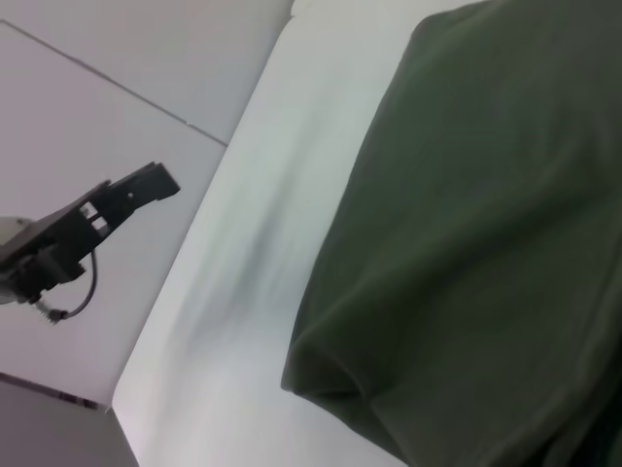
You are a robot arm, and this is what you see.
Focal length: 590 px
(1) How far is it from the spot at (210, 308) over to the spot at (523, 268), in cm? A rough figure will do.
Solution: approx 45 cm
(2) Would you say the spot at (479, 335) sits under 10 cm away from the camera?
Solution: no
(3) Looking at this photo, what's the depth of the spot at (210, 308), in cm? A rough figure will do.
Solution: Looks like 64 cm.
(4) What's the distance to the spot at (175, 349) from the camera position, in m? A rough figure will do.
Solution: Roughly 0.68 m.
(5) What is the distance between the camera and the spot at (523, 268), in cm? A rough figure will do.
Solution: Approximately 24 cm.
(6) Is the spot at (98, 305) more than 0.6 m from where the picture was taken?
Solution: yes
